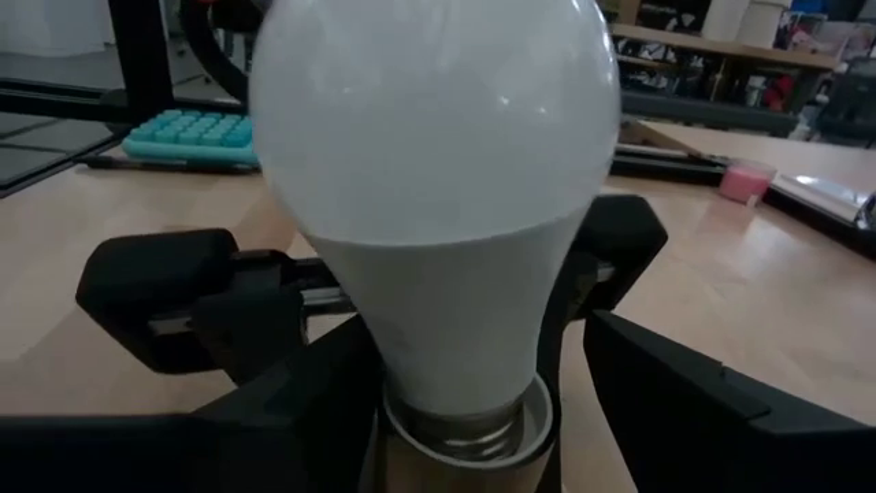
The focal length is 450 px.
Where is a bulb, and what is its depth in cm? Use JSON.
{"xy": [435, 103], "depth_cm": 5.1}
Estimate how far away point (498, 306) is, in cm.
6.7
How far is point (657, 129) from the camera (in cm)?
87.9
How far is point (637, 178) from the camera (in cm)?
54.7
